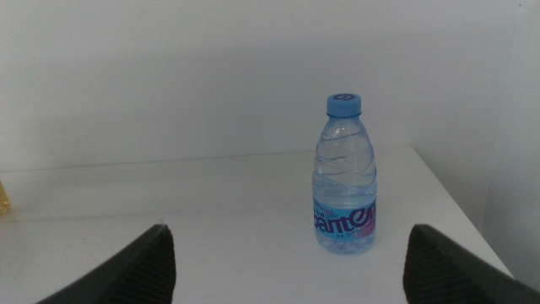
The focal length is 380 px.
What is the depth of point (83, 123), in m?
0.649
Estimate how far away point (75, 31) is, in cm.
58.5
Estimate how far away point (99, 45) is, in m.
0.594
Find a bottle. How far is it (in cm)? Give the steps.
Position in the image: (346, 169)
Opposite edges: (344, 94), (344, 254)
Size in pixels = 254 − 94 = 160 px
True size ≈ 16.8 cm
Depth = focal length × true size ÷ size in pixels = 380 × 16.8 ÷ 160 = 39.9 cm
